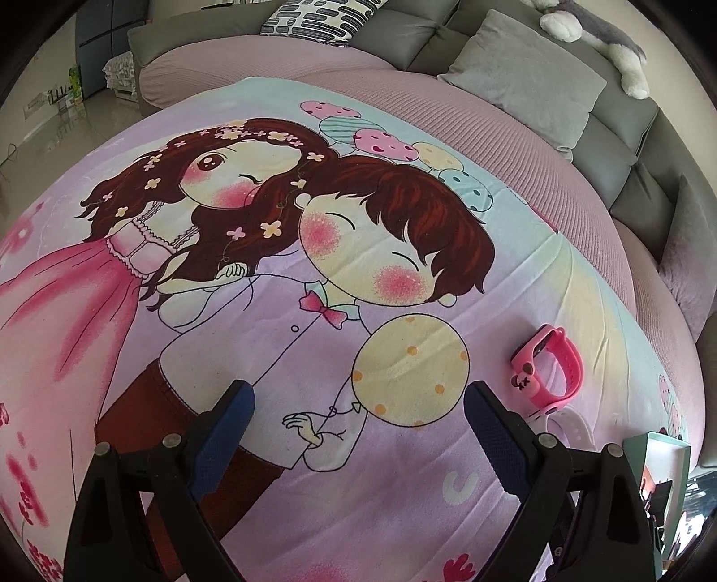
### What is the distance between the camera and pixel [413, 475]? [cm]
11.2 centimetres

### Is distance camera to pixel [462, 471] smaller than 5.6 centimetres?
nope

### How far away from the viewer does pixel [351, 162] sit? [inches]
7.7 inches

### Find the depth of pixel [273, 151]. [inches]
7.1 inches

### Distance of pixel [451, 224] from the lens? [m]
0.191 metres

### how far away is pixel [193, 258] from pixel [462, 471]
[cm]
18.6 centimetres

